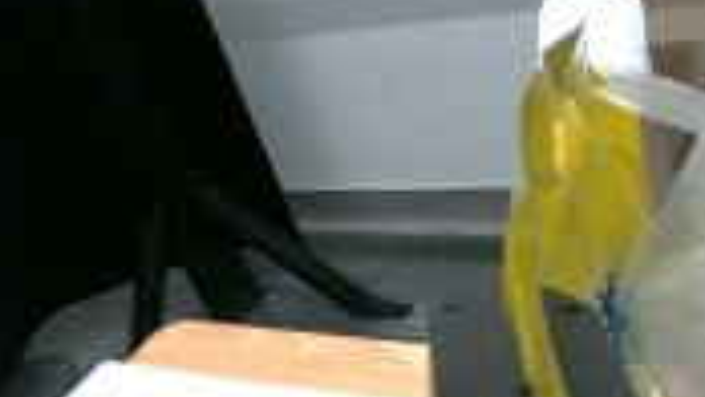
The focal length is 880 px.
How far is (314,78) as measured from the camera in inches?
64.57

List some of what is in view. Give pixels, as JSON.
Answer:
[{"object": "yellow pouch", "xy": [557, 212]}]

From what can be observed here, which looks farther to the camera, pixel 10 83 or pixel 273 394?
pixel 10 83

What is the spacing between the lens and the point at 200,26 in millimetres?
1420

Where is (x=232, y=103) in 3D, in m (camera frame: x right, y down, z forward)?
(-0.191, -0.151, 1.491)

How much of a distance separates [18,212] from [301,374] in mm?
1134

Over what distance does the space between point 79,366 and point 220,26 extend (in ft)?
2.312

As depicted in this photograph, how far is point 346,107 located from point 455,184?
24.4 centimetres

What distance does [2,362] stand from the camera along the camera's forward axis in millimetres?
1589

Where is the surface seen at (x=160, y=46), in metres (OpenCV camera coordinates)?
(-0.295, -0.232, 1.437)

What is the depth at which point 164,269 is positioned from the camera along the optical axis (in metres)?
1.533

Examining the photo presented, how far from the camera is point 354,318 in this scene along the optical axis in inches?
61.43

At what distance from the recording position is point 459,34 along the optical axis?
1460 mm

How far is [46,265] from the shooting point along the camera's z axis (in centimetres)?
159.4

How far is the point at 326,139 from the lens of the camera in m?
1.710

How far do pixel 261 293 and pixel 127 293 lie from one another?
11.52 inches
